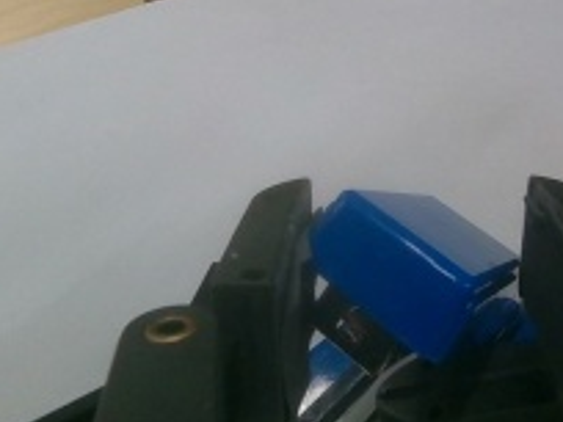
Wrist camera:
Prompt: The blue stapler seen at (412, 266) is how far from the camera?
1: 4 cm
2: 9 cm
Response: 2

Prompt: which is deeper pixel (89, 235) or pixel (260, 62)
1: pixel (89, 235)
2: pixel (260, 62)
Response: 2

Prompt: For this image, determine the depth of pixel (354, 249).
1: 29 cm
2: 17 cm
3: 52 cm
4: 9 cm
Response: 4

